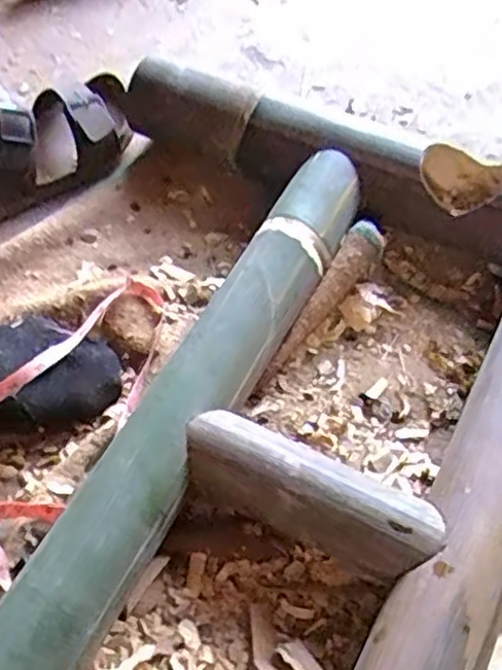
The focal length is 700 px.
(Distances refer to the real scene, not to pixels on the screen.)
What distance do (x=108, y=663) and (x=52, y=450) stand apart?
163 mm

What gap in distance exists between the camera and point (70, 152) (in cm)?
68.1

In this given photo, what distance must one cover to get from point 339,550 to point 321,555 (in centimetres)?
4.7

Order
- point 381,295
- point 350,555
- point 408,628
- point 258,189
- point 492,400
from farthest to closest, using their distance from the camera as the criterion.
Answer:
point 258,189
point 381,295
point 492,400
point 350,555
point 408,628

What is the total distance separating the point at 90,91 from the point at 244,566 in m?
0.481

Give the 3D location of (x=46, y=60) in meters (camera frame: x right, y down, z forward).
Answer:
(-0.230, -0.308, 0.821)

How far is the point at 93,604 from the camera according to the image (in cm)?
39.6

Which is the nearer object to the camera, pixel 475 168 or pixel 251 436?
pixel 251 436

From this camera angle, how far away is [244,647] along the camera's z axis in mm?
430

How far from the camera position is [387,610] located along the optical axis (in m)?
0.391

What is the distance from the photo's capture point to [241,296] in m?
0.506

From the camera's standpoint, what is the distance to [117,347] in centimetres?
56.6

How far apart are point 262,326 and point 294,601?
187 millimetres

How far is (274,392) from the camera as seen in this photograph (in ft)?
1.785

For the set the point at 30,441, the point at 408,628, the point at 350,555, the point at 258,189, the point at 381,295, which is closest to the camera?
the point at 408,628

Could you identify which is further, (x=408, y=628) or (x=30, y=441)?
(x=30, y=441)

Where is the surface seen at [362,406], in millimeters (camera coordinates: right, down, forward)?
(85, 54, 528)

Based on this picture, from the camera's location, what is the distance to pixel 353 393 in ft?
1.748

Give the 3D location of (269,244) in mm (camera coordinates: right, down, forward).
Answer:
(14, -68, 540)

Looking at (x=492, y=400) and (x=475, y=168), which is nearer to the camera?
(x=492, y=400)

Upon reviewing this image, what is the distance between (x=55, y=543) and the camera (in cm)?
40.9

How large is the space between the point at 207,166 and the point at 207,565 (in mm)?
379
